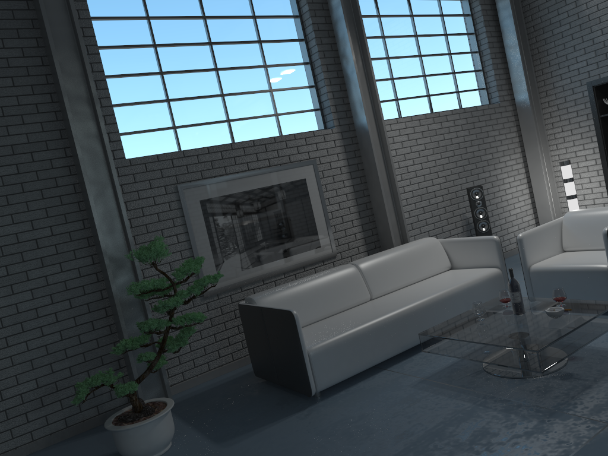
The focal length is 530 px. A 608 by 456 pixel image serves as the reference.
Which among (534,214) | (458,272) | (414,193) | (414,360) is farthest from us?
(534,214)

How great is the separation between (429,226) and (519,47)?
109 inches

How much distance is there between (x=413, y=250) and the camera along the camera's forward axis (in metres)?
5.00

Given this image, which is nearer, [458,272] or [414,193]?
[458,272]

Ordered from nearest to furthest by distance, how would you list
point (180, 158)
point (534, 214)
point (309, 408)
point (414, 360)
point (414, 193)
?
point (309, 408), point (414, 360), point (180, 158), point (414, 193), point (534, 214)

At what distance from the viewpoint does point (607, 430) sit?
2.48 m

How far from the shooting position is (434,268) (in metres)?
5.01

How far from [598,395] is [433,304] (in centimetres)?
150

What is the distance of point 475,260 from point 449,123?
222 cm

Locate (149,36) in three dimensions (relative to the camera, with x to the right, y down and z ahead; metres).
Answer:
(-1.39, -1.72, 4.73)

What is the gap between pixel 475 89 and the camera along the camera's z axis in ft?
23.1

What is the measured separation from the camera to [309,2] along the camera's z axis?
5453 millimetres

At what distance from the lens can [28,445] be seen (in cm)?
383

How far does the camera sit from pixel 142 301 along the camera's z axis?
410cm

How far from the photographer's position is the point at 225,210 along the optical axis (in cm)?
478

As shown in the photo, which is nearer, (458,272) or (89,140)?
(89,140)

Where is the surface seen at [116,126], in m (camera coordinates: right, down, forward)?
(-1.54, -0.83, 4.33)

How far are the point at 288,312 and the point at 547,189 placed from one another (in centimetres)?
487

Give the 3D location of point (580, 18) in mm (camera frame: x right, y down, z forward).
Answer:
(3377, -2559, 6419)

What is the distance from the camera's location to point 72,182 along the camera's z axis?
4122 millimetres

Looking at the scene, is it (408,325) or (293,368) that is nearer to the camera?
(293,368)

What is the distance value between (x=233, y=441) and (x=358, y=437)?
0.83 m

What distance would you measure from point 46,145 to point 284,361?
2442 mm
